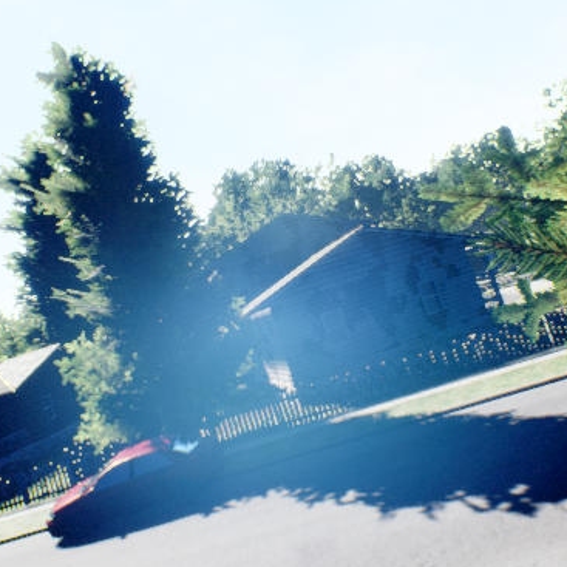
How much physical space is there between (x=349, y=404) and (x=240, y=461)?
4.59m

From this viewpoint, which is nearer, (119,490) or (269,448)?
(119,490)

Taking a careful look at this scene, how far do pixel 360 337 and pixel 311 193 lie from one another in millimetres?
41827

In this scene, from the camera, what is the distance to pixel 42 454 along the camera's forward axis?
31844 millimetres

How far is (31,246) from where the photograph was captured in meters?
43.6

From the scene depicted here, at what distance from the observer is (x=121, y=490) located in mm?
13180

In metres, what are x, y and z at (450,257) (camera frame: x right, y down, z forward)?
(8.00, -1.30, 23.94)

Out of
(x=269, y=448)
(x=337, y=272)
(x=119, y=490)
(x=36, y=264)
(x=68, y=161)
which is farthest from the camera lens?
(x=36, y=264)

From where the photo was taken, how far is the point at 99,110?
17708 mm

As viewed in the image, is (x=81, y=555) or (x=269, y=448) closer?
(x=81, y=555)

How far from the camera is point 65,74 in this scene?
1781 centimetres

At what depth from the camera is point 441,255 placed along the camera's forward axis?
2384 centimetres

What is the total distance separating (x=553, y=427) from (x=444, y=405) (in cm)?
395

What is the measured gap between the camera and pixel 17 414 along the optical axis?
29.9 m

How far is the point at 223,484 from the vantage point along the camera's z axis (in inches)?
552

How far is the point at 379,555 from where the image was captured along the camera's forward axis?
7931 millimetres

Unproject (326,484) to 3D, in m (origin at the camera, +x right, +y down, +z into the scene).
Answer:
(0.98, 4.59, 11.58)

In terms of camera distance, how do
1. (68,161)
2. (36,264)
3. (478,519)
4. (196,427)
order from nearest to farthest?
(478,519), (196,427), (68,161), (36,264)

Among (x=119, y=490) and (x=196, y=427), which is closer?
(x=119, y=490)

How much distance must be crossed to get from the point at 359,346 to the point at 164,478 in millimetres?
11286

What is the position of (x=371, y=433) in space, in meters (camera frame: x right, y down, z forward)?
(2.48, 4.23, 14.28)

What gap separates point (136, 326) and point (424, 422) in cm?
1000

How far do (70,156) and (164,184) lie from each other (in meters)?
3.86
